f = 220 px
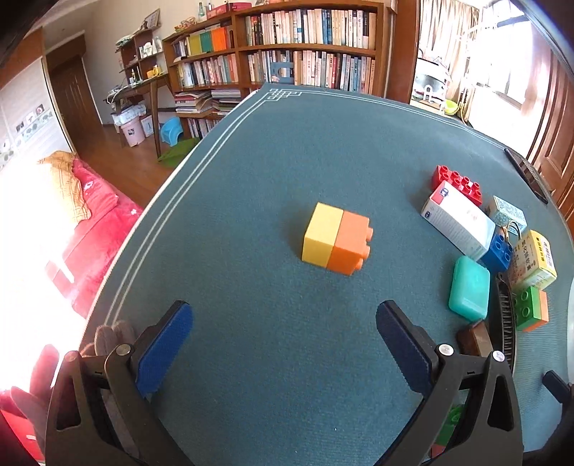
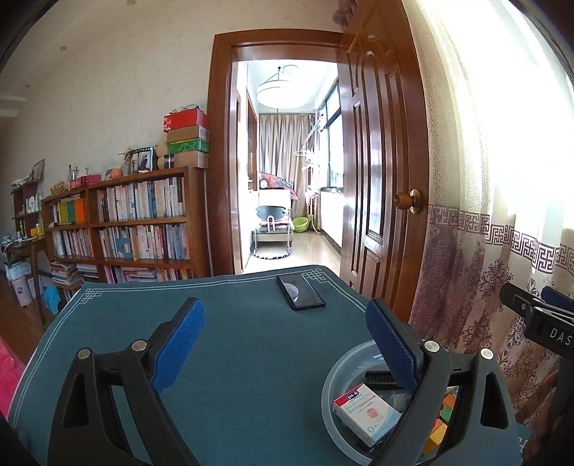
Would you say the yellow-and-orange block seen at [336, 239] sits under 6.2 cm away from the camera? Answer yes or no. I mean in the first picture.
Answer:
No.
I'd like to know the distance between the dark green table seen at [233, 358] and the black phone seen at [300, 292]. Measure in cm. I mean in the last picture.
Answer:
24.2
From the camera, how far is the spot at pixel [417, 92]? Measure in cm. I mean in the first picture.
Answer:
193.3
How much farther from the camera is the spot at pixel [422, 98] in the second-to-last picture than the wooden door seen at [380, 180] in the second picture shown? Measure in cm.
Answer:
111.9
